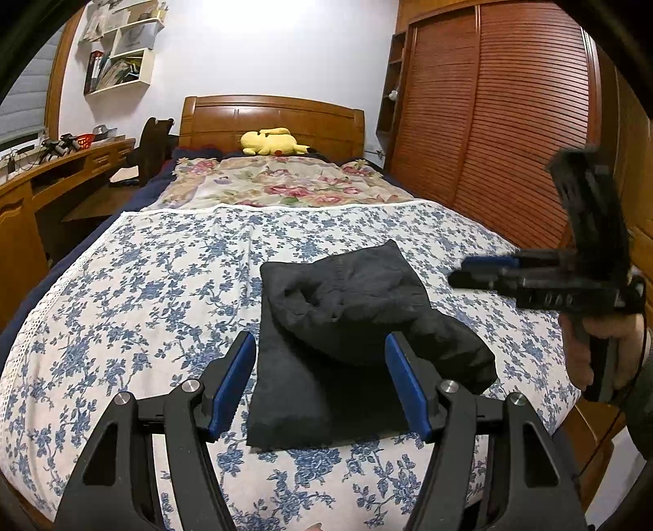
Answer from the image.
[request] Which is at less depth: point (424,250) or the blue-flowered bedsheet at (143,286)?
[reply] The blue-flowered bedsheet at (143,286).
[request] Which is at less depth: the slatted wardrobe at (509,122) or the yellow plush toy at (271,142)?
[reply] The slatted wardrobe.
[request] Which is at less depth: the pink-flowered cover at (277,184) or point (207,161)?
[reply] The pink-flowered cover at (277,184).
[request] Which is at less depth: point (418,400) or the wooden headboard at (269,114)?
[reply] Point (418,400).
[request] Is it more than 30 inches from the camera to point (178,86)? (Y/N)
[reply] Y.
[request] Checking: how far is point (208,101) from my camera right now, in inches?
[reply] 53.6 inches.
